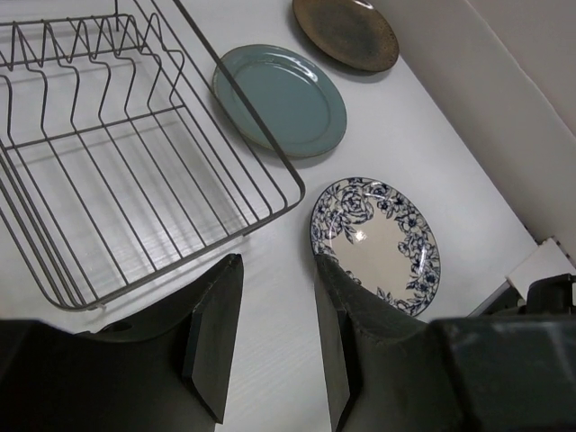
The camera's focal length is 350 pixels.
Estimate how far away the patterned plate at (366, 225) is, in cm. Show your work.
Actual size ≈ 21.3 cm
Opposite edges: (320, 196), (439, 280)
Size in pixels = √((439 - 320)² + (280 - 196)²) = 146 px
Depth = focal length × actual size / size in pixels = 350 × 21.3 / 146 = 51.1 cm
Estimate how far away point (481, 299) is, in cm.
55.9
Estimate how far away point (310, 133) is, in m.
0.553
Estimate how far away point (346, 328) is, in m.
0.072
